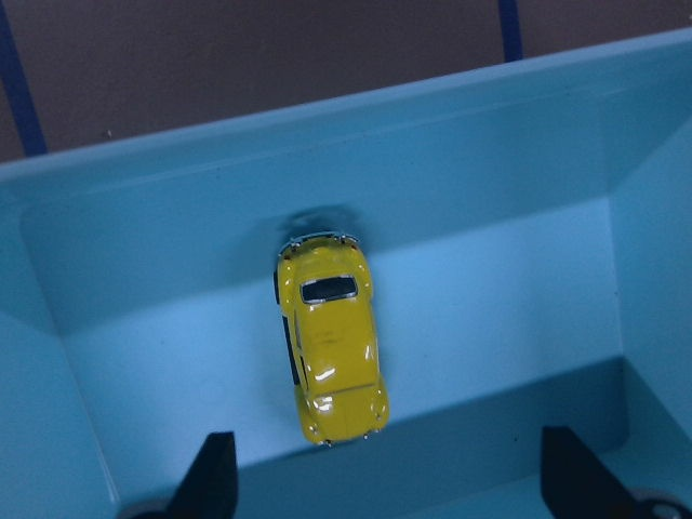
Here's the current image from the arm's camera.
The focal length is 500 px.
Out of pixel x=641, y=173 and pixel x=87, y=171, which one is the farther away? -> pixel x=641, y=173
Out of pixel x=229, y=489 and pixel x=504, y=51, which one is the farther away? -> pixel x=504, y=51
Out of pixel x=37, y=393 and pixel x=479, y=336, which one is the farther away? -> pixel x=479, y=336
camera to pixel x=205, y=257 distance pls -> 240 millimeters
how far between pixel x=479, y=336 and pixel x=641, y=173 -> 116 millimeters
